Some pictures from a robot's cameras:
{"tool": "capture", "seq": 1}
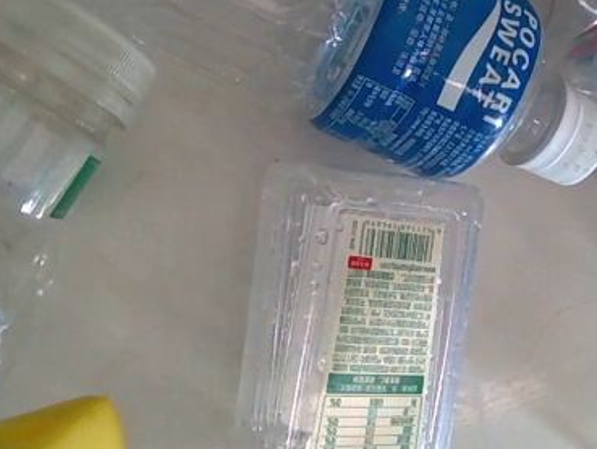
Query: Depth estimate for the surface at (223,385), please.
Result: 215 mm
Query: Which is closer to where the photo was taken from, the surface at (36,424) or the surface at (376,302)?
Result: The surface at (36,424)
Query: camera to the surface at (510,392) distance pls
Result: 237 mm
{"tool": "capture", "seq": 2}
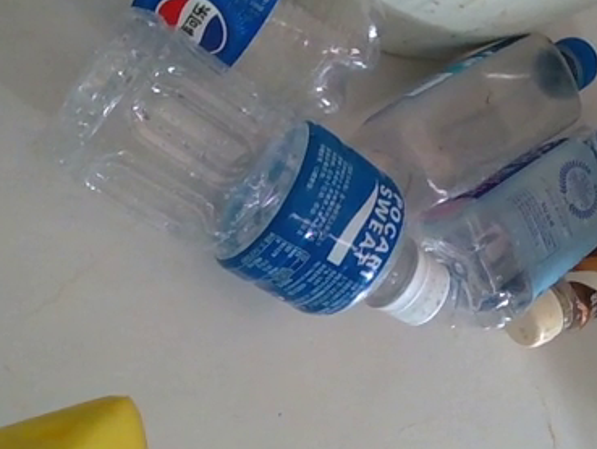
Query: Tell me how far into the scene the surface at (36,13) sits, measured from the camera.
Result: 241 mm
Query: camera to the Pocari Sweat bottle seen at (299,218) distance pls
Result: 215 mm
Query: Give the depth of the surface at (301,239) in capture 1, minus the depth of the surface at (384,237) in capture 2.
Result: -66 mm
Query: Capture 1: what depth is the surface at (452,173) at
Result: 184 mm
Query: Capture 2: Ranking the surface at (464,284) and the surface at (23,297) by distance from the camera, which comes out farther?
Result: The surface at (464,284)
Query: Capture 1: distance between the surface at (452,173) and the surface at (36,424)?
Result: 131 mm
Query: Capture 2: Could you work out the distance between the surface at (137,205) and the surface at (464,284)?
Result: 138 mm
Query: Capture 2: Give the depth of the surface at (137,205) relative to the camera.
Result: 214 mm
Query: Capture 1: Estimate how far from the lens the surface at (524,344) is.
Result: 238 mm
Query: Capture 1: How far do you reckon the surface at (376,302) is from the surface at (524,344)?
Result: 105 mm
